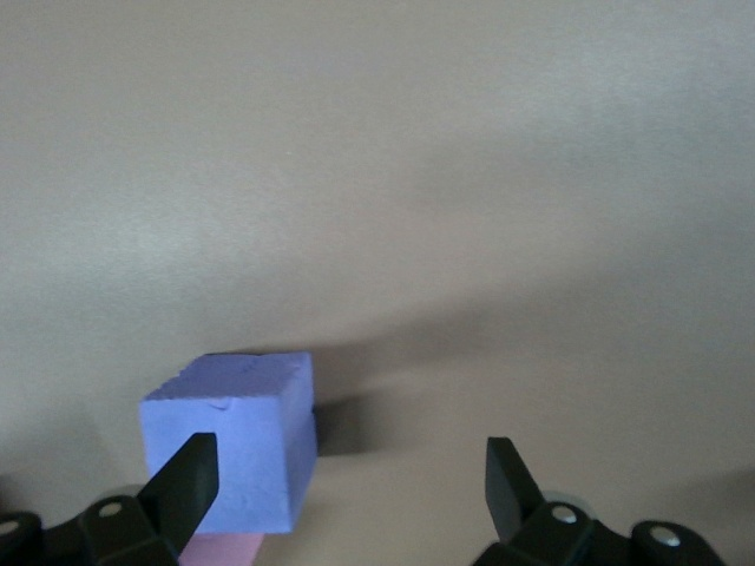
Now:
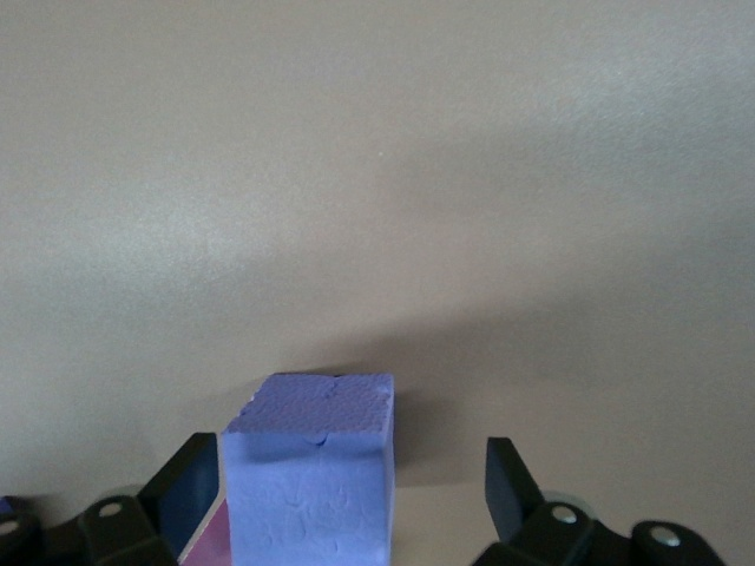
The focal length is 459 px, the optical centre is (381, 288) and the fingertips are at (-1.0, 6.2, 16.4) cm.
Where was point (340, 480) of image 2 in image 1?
[245, 439]
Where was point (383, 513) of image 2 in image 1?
[285, 468]
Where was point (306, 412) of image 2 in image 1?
[219, 383]
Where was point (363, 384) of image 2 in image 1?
[279, 361]
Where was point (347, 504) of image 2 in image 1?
[252, 461]
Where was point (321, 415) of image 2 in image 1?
[232, 385]
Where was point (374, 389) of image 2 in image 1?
[287, 364]
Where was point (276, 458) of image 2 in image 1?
[187, 421]
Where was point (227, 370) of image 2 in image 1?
[165, 354]
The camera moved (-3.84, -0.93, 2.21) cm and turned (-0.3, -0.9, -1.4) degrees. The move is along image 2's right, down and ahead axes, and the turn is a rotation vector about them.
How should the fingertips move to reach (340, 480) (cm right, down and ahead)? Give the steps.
In image 1: (245, 439)
Lens distortion: small
Corrected for the turn = (245, 439) rotated by (0.3, 0.9, 1.4) degrees = (249, 432)
Parallax in x = 249 - 340 = -91 px
Pixels from centre = 249 - 381 = -132 px
Depth = (focal length · move right - pixels from centre · move ahead) / parallax = (459 · (-3.84) - (-132) · 2.21) / (-91) = (-1762.56 - (-291.72)) / (-91) = -1470.84 / (-91) = 16.2 cm
Right of the camera = (x - centre x) · depth / focal length = (340 - 381) · 16.2 / 459 = -1.4 cm
Down from the camera = (y - centre y) · depth / focal length = (480 - 288) · 16.2 / 459 = 6.8 cm
Offset = (right, down, depth) - fingertips = (-1.4, 6.8, 16.2) - (-1.0, 6.2, 16.4) = (-0.4, 0.6, -0.2) cm
Between the fingers? yes
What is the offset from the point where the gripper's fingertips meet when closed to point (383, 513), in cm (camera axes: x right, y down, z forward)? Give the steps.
In image 1: (285, 468)
Lens distortion: small
Corrected for the turn = (285, 468) rotated by (0.3, 0.9, 1.4) degrees = (288, 462)
Parallax in x = 288 - 383 = -95 px
Pixels from centre = 288 - 381 = -93 px
Depth = (focal length · move right - pixels from centre · move ahead) / parallax = (459 · (-3.84) - (-93) · 2.21) / (-95) = (-1762.56 - (-205.53)) / (-95) = -1557.03 / (-95) = 16.4 cm
Right of the camera = (x - centre x) · depth / focal length = (383 - 381) · 16.4 / 459 = 0.1 cm
Down from the camera = (y - centre y) · depth / focal length = (513 - 288) · 16.4 / 459 = 8.0 cm
Offset = (right, down, depth) - fingertips = (0.1, 8.0, 16.4) - (-1.0, 6.2, 16.4) = (1.1, 1.8, 0.0) cm
Between the fingers? no
